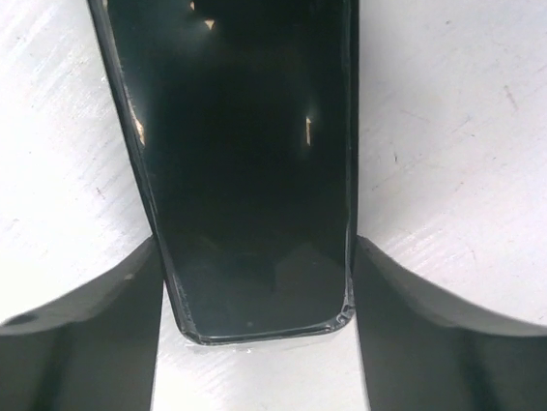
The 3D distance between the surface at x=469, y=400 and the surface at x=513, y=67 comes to 5 inches.
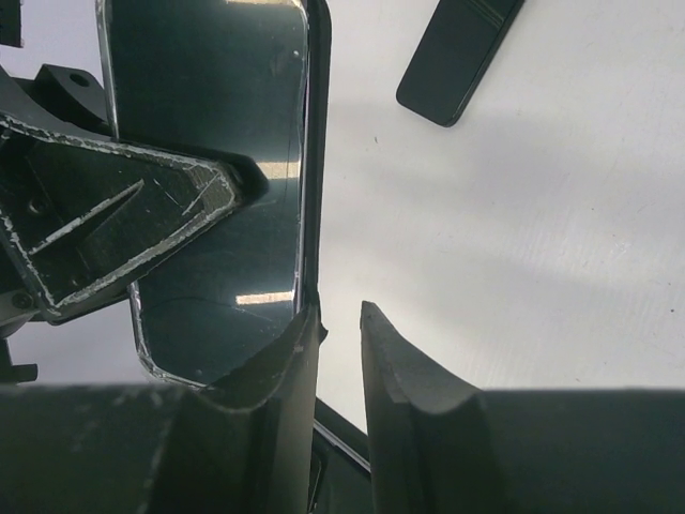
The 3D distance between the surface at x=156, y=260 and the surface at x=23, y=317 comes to 2 inches.
